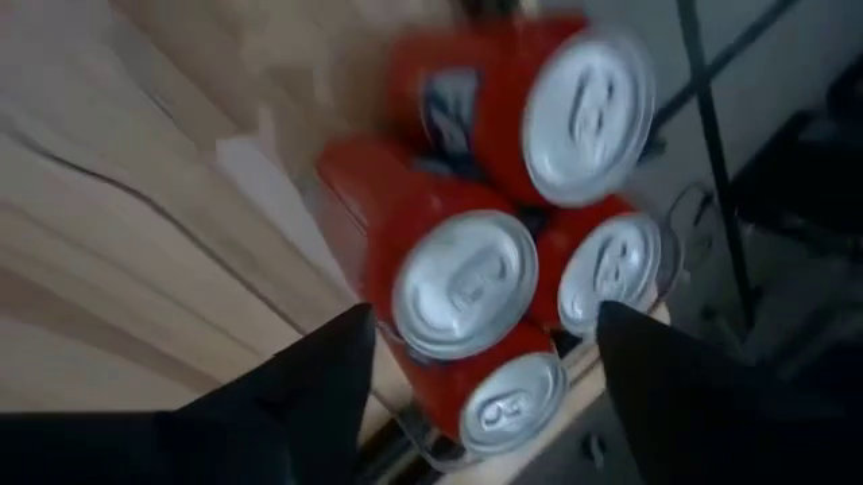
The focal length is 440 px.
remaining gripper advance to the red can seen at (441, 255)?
about 1.1 inches
